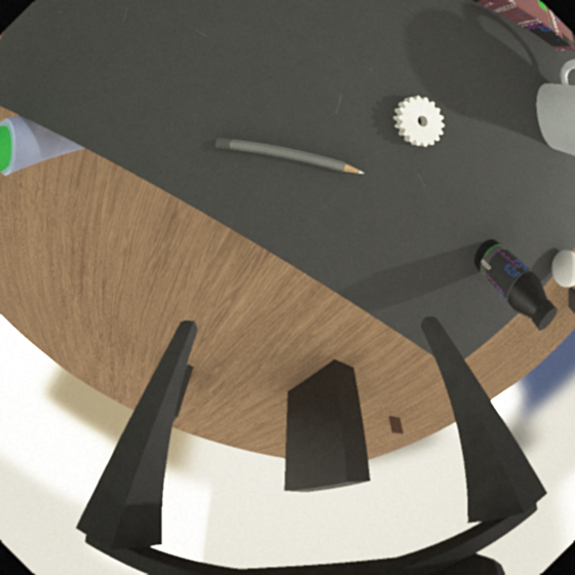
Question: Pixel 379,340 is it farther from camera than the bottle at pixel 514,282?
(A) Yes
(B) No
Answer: (A) Yes

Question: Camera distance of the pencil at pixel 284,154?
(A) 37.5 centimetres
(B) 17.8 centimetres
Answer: (B) 17.8 centimetres

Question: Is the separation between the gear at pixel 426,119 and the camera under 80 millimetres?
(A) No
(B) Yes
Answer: (A) No

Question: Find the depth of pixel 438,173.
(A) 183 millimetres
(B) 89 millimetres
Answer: (A) 183 millimetres

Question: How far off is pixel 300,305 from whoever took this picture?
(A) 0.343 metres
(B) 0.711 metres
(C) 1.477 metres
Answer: (C) 1.477 metres

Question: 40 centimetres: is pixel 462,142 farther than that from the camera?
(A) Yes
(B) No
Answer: (B) No

